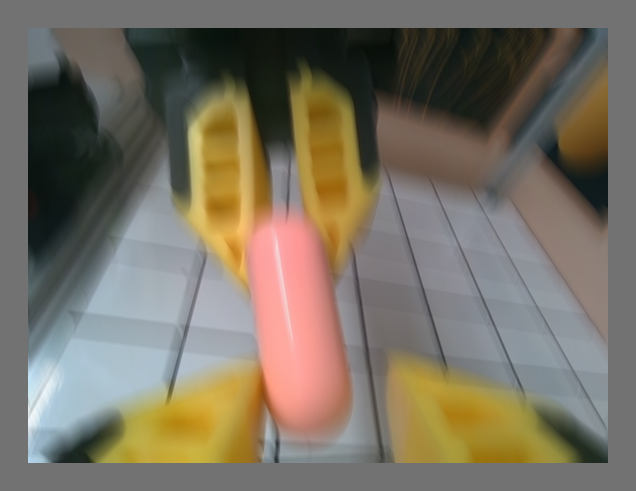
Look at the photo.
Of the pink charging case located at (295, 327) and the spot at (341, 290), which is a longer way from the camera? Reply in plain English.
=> The spot at (341, 290) lies farther out.
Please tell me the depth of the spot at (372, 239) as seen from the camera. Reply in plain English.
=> 0.556 m.
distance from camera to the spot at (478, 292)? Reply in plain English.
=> That's 0.541 m.
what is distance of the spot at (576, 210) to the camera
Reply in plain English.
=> 0.631 m, roughly.
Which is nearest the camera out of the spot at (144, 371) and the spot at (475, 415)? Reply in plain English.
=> That's the spot at (475, 415).
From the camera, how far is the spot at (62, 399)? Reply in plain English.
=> Close to 0.288 m.
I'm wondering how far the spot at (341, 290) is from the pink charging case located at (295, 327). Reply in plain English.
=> It comes to 0.383 m.
